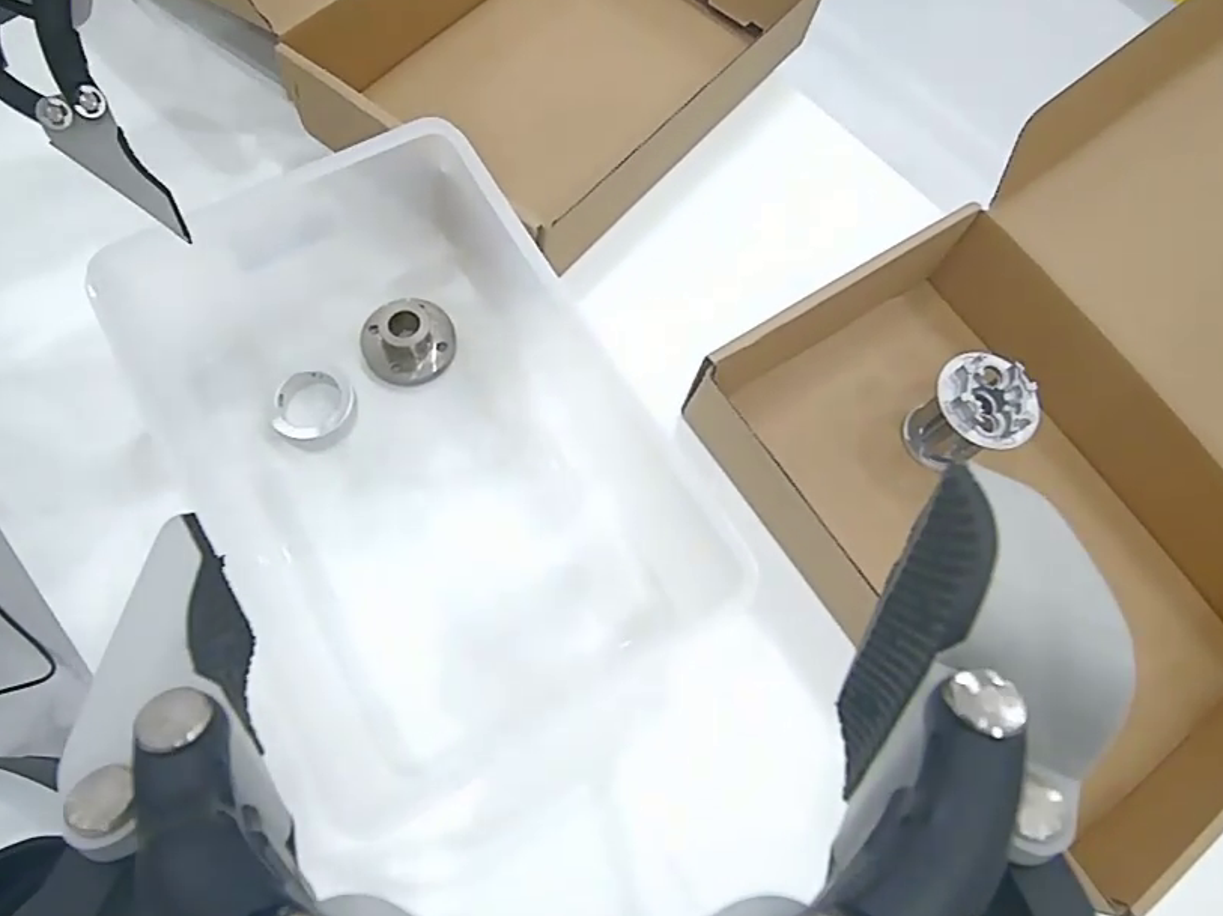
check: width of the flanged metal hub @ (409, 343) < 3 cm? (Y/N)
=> N
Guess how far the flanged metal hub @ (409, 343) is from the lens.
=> Looking through the camera, the flanged metal hub @ (409, 343) is about 0.412 m away.
